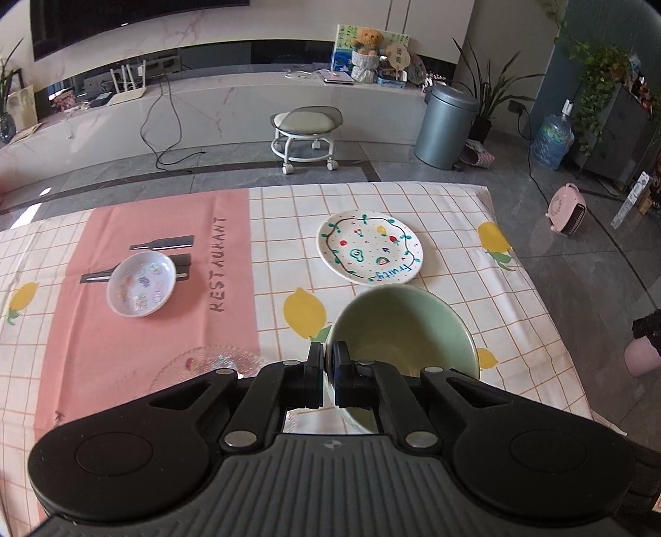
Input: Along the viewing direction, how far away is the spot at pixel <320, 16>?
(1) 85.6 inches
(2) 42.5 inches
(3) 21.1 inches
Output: (2) 42.5 inches
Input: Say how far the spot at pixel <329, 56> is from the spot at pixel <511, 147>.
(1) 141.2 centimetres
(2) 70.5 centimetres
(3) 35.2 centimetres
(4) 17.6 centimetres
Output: (1) 141.2 centimetres
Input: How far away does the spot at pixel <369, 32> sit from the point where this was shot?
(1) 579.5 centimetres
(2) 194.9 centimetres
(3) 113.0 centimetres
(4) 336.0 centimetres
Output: (3) 113.0 centimetres
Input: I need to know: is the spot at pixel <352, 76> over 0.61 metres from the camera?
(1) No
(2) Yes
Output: (2) Yes
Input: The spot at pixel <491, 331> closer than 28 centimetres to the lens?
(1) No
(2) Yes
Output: (1) No
